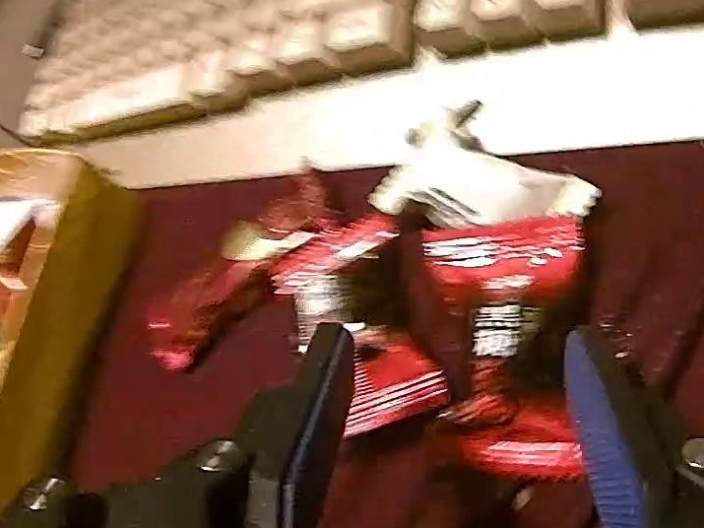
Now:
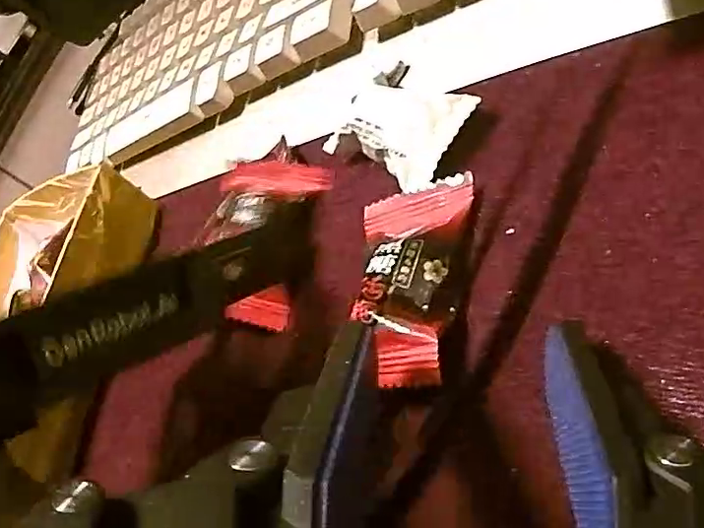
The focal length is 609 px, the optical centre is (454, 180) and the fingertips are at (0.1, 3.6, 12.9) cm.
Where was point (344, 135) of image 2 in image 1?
[410, 199]
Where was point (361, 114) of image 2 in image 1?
[441, 181]
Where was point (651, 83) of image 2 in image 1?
out of view
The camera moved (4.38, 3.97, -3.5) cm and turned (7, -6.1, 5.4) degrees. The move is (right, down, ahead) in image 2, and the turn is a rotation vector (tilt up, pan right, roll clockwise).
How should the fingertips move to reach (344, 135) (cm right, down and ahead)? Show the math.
Same point in image 1: (410, 199)
Lens distortion: small
Corrected for the turn = (410, 199) rotated by (-7, 6.1, -5.4) degrees = (480, 275)
Shift in y = 275 - 135 = 140 px
Pixels from centre = 275 - 180 = 95 px
Depth = (focal length * move down - pixels from centre * move ahead) / shift = (609 * 3.97 - 95 * (-3.5)) / 140 = (2417.73 - (-332.5)) / 140 = 2750.23 / 140 = 19.6 cm
Right of the camera = (x - centre x) * depth / focal length = (344 - 454) * 19.6 / 609 = -3.5 cm
Down from the camera = (y - centre y) * depth / focal length = (135 - 180) * 19.6 / 609 = -1.4 cm
From the fingertips = (right, down, depth) - fingertips = (-3.5, -1.4, 19.6) - (0.1, 3.6, 12.9) = (-3.6, -5.0, 6.7) cm
Would the fingertips close on that exact spot? no
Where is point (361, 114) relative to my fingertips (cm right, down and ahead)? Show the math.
Same point in image 1: (441, 181)
Lens distortion: small
Corrected for the turn = (441, 181) rotated by (-7, 6.1, -5.4) degrees = (510, 254)
Shift in x = 510 - 361 = 149 px
Pixels from centre = 510 - 454 = 56 px
Depth = (focal length * move right - pixels from centre * move ahead) / shift = (609 * 4.38 - 56 * (-3.5)) / 149 = (2667.42 - (-196)) / 149 = 2863.42 / 149 = 19.2 cm
Right of the camera = (x - centre x) * depth / focal length = (361 - 454) * 19.2 / 609 = -2.9 cm
Down from the camera = (y - centre y) * depth / focal length = (114 - 180) * 19.2 / 609 = -2.1 cm
From the fingertips = (right, down, depth) - fingertips = (-2.9, -2.1, 19.2) - (0.1, 3.6, 12.9) = (-3.0, -5.7, 6.3) cm
Would the fingertips close on that exact spot? no
